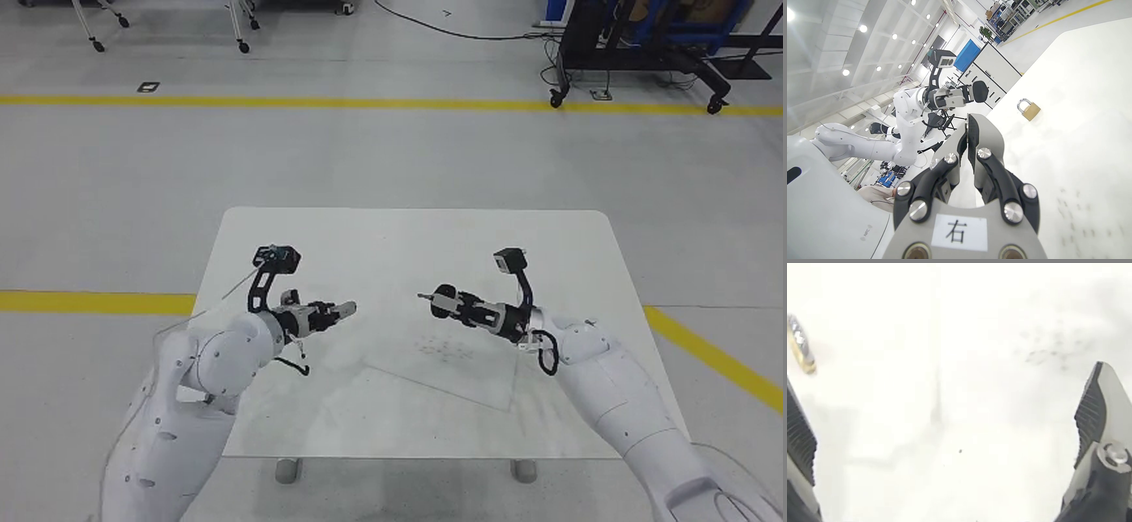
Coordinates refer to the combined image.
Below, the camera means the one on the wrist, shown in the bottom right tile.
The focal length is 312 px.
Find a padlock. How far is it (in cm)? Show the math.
Position in the image: (798, 344)
Edges: (789, 313), (810, 374)
Span in pixels = √((810 − 789)² + (374 − 313)²) = 65 px
True span ≈ 5.3 cm
Depth = focal length × true span / span in pixels = 312 × 5.3 / 65 = 25.4 cm
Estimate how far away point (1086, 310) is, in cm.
39.3
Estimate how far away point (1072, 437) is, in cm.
35.9
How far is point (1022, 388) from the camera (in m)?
0.338
